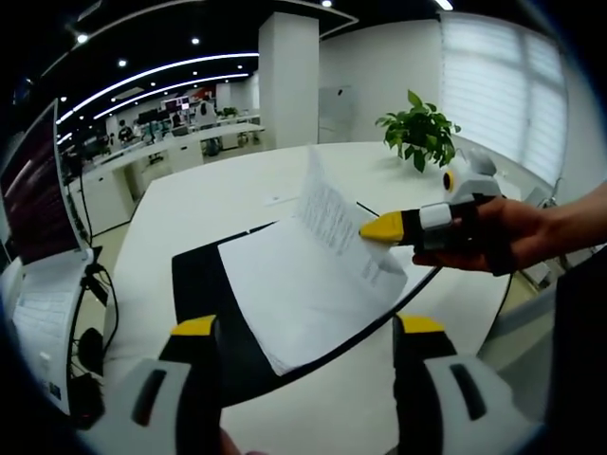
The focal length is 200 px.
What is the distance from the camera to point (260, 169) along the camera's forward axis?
0.794 m

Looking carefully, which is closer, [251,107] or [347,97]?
[347,97]

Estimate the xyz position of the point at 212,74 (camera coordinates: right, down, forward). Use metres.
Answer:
(-3.128, -5.150, 4.693)

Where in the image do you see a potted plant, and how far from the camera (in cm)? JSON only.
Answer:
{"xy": [421, 132], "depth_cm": 69.4}

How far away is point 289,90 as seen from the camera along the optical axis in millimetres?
2339

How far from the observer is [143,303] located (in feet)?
0.843

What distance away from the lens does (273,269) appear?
1.121 feet

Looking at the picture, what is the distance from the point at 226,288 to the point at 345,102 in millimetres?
3397

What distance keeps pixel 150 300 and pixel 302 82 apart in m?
3.062

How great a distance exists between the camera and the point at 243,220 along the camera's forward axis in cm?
47.7

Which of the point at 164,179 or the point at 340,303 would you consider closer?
the point at 340,303

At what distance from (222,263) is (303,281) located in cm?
16.2

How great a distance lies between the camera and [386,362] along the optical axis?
203mm

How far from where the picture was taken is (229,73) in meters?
5.042

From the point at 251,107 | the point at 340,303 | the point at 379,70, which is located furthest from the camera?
the point at 251,107

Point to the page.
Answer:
(328, 213)

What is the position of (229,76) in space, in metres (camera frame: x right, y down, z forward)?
(-2.647, -5.271, 5.112)

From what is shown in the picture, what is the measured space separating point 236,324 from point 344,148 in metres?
1.130

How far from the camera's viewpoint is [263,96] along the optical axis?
2528mm
